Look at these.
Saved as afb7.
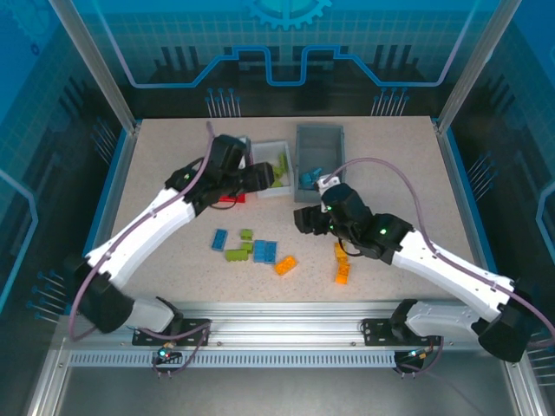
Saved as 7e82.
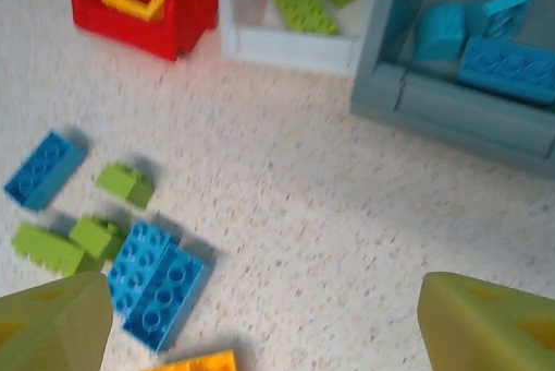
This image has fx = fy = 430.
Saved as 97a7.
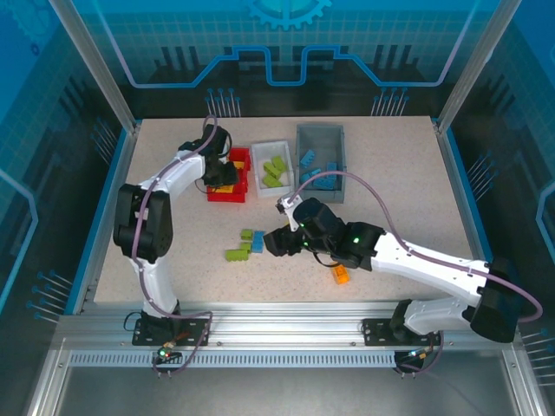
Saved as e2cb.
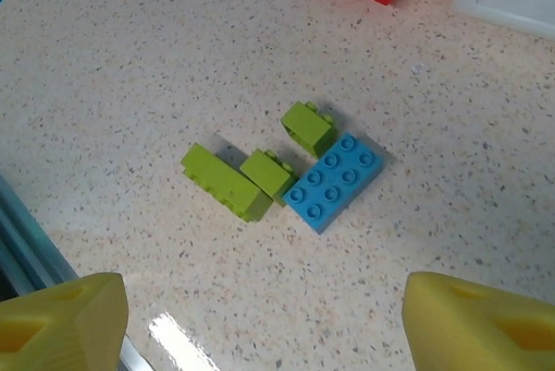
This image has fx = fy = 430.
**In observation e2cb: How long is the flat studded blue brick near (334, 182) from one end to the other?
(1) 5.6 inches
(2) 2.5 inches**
2

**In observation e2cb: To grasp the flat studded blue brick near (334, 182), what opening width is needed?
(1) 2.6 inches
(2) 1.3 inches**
2

